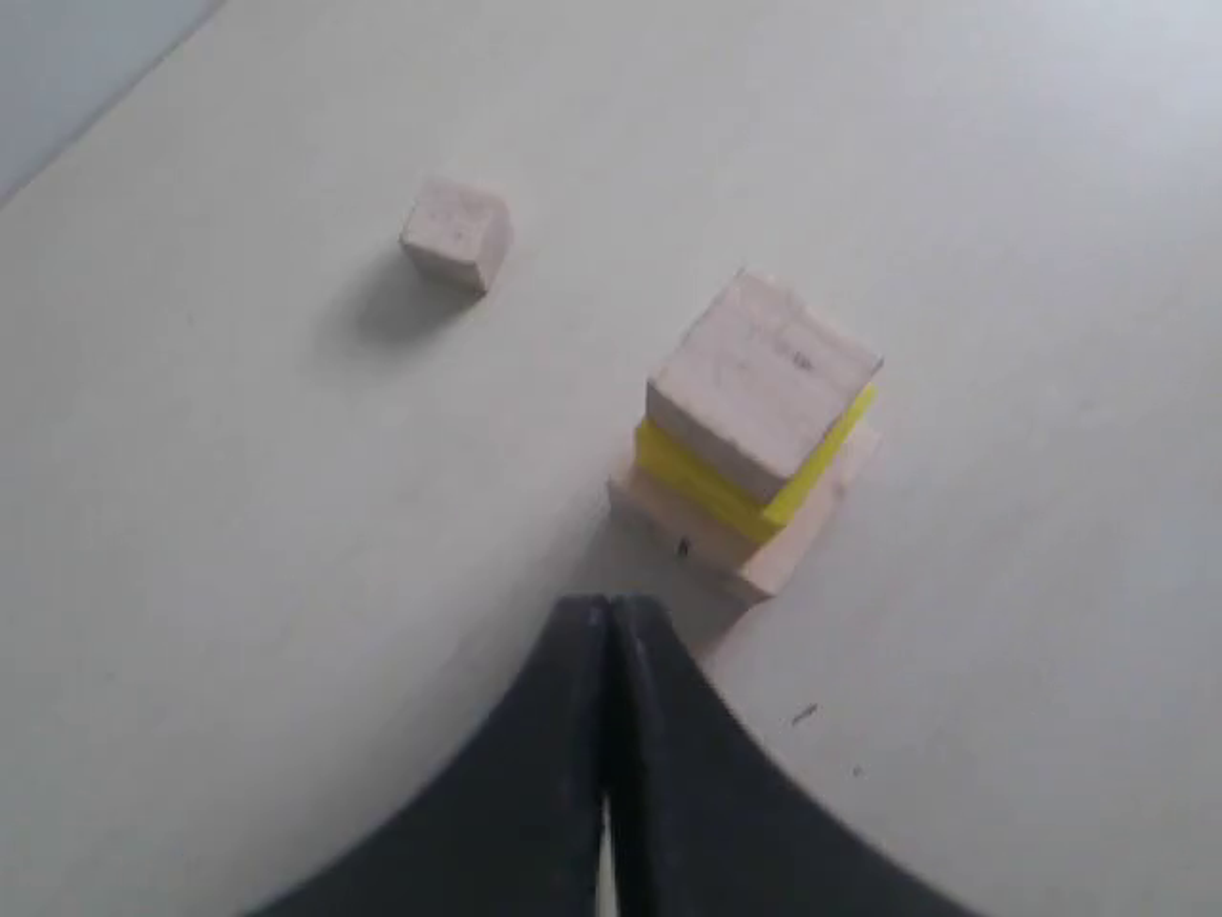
gripper aperture needed for the small wooden cube seen at column 461, row 230, in inches? A rough figure will do. Use a full sentence.
Answer: The true width of the small wooden cube seen at column 461, row 230 is 2 in.
At what distance from the camera does the small wooden cube seen at column 461, row 230 appear, in inches? A rough figure will do. Use a full sentence.
Answer: The small wooden cube seen at column 461, row 230 appears at a camera distance of 18 in.
